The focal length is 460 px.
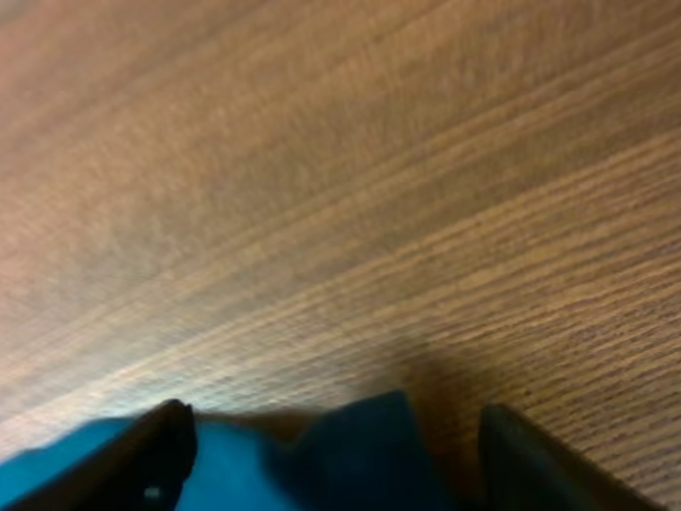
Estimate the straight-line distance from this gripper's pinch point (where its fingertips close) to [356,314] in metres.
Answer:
0.042

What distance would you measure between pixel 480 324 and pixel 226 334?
0.078 m

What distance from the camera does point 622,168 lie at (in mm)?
117

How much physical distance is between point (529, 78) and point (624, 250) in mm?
57

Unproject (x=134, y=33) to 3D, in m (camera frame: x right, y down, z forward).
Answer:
(-0.096, -0.104, 0.212)

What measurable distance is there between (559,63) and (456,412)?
0.102 meters

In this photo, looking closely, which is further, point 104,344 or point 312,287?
point 104,344

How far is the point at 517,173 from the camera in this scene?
5.00 inches

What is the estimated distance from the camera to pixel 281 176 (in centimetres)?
15.7

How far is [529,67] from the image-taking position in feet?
0.442

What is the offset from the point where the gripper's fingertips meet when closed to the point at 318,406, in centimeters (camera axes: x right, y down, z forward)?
(-0.5, 0.8, 3.4)

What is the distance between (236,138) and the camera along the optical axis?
0.169 meters

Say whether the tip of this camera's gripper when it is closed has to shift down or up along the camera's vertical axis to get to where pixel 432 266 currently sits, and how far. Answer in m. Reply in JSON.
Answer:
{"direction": "up", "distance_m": 0.032}

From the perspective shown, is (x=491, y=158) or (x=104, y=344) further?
(x=104, y=344)

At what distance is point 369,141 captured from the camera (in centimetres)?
14.8

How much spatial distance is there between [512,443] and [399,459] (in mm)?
43

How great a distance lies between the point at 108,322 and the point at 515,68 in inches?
6.35

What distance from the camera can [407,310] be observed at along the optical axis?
0.128 meters

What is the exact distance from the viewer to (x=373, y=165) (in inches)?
5.69

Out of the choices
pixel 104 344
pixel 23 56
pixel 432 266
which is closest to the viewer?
pixel 432 266

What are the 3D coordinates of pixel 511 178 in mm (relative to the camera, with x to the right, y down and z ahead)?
(47, -21, 127)

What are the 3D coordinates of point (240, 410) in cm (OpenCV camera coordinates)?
(-3.0, 4.6, 13.7)

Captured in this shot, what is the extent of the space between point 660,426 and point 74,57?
10.75 inches

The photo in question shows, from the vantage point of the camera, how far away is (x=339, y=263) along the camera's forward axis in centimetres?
13.9

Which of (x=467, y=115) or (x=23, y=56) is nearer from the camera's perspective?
(x=467, y=115)

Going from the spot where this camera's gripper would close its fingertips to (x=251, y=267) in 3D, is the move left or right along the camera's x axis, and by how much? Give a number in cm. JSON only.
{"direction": "left", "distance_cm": 2.8}

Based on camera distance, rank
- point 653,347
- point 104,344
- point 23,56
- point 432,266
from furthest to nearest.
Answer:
point 23,56
point 104,344
point 432,266
point 653,347
